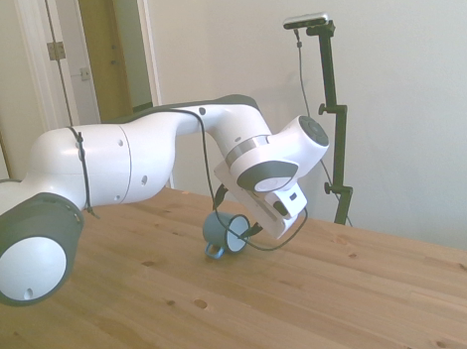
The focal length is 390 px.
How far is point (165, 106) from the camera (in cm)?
60.0
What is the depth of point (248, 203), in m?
0.811
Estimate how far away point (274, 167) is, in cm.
62.0
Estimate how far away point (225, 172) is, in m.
0.830
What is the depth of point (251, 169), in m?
0.619
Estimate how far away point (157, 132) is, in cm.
52.3
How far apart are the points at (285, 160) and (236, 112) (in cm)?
11.4
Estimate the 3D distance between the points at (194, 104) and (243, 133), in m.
0.095
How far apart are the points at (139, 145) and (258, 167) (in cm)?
22.0
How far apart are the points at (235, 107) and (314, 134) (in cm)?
13.7
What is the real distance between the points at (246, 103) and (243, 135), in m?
0.068
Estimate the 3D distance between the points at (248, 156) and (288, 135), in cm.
7.7
